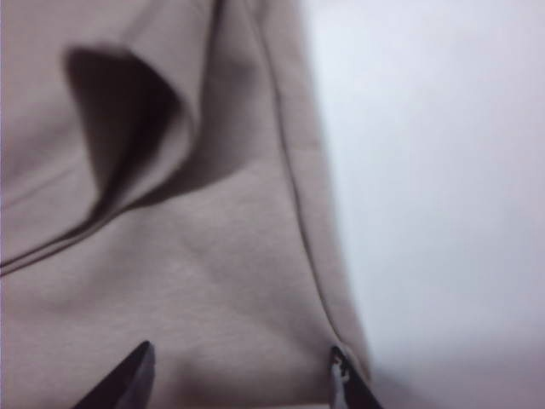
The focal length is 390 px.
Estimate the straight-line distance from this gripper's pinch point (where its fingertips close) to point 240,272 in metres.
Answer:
0.029

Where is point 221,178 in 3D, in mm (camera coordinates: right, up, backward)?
(-18, 8, -125)

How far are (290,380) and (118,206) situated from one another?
3.12 inches

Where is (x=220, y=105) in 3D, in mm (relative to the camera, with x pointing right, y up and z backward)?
(-18, 31, -124)

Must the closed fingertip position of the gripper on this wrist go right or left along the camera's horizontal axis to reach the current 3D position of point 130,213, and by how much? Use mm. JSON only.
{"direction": "left", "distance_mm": 41}

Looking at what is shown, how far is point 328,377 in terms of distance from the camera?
0.374 ft

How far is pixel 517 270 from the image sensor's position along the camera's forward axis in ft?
0.317

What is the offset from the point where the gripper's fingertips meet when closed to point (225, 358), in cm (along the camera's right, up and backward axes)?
(-0.7, -1.1, -2.5)

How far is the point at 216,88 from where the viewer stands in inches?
4.89

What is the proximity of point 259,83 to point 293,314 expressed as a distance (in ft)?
0.232

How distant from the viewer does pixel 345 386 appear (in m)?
0.084

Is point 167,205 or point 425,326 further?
point 167,205

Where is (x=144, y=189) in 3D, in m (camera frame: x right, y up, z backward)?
(-0.044, 0.005, -0.129)

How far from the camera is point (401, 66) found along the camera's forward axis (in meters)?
0.106

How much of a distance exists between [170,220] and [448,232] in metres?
0.084

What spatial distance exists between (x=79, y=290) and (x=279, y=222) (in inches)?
2.94

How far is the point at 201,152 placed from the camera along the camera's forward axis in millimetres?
126

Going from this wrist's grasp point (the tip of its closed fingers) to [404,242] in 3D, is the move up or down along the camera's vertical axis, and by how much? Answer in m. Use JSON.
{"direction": "up", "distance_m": 0.026}

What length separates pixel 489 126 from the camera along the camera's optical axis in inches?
3.88

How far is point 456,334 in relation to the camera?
0.102 m

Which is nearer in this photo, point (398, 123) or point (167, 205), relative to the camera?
point (398, 123)

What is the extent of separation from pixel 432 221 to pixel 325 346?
0.047 m

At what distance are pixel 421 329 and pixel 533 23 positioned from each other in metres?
0.083

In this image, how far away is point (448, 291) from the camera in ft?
0.336
